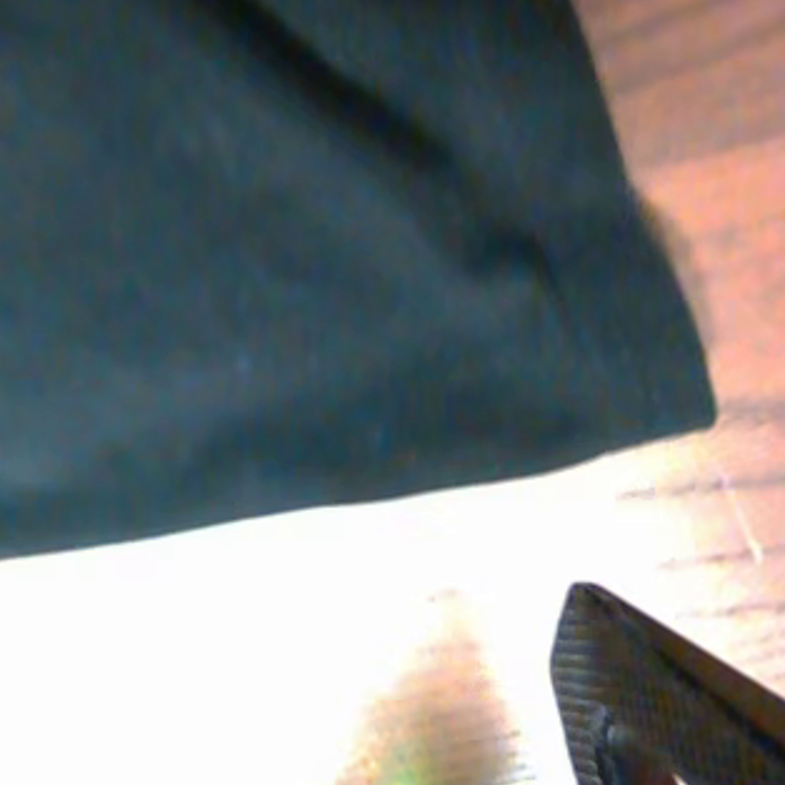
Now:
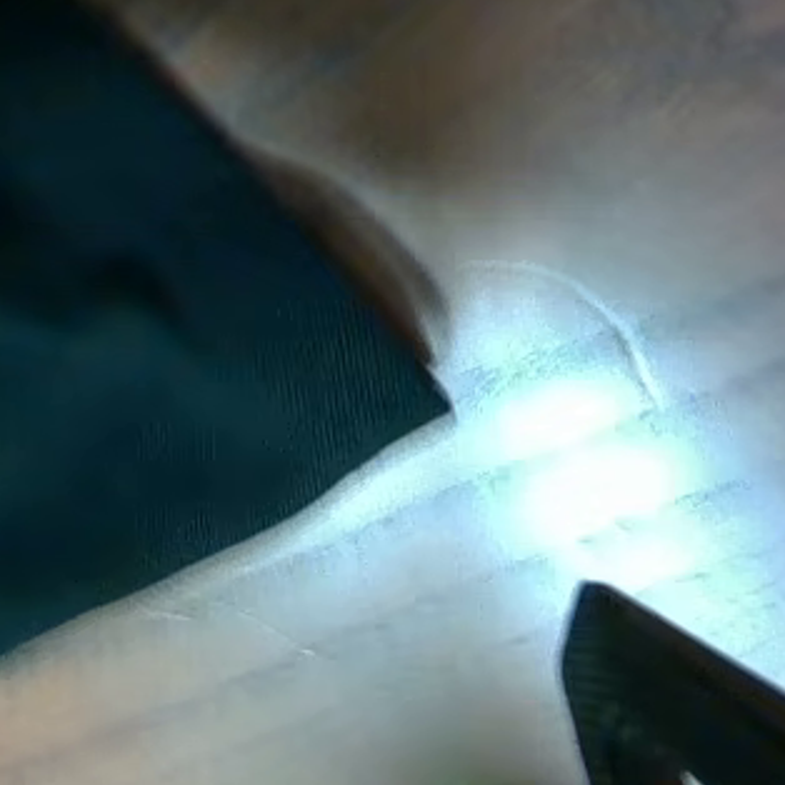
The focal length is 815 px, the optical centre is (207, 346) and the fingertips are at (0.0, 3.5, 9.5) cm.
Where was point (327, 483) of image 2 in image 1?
[597, 451]
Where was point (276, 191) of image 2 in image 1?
[643, 222]
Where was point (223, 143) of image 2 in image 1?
[624, 173]
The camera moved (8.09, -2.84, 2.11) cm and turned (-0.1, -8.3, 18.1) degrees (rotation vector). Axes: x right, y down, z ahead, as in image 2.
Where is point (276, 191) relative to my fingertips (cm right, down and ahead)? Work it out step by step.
In image 1: (643, 222)
Lens distortion: small
With the camera's turn undone = (643, 222) rotated by (0.1, 8.3, -18.1) degrees = (738, 49)
Shift in x = 738 - 276 = 462 px
Pixels from centre = 738 - 207 = 531 px
Depth = (focal length * move right - pixels from centre * move ahead) / shift = (815 * 8.09 - 531 * 2.11) / 462 = (6593.35 - 1120.41) / 462 = 5472.94 / 462 = 11.8 cm
Right of the camera = (x - centre x) * depth / focal length = (276 - 207) * 11.8 / 815 = 1.0 cm
Down from the camera = (y - centre y) * depth / focal length = (191 - 346) * 11.8 / 815 = -2.2 cm
Offset = (right, down, depth) - fingertips = (1.0, -2.2, 11.8) - (0.0, 3.5, 9.5) = (1.0, -5.7, 2.3) cm
Between the fingers? no
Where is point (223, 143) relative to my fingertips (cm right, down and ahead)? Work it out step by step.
In image 1: (624, 173)
Lens distortion: small
With the camera's turn undone = (624, 173) rotated by (0.1, 8.3, -18.1) degrees = (700, 6)
Shift in x = 700 - 223 = 477 px
Pixels from centre = 700 - 207 = 493 px
Depth = (focal length * move right - pixels from centre * move ahead) / shift = (815 * 8.09 - 493 * 2.11) / 477 = (6593.35 - 1040.23) / 477 = 5553.12 / 477 = 11.6 cm
Right of the camera = (x - centre x) * depth / focal length = (223 - 207) * 11.6 / 815 = 0.2 cm
Down from the camera = (y - centre y) * depth / focal length = (143 - 346) * 11.6 / 815 = -2.9 cm
Offset = (right, down, depth) - fingertips = (0.2, -2.9, 11.6) - (0.0, 3.5, 9.5) = (0.2, -6.4, 2.1) cm
Between the fingers? no
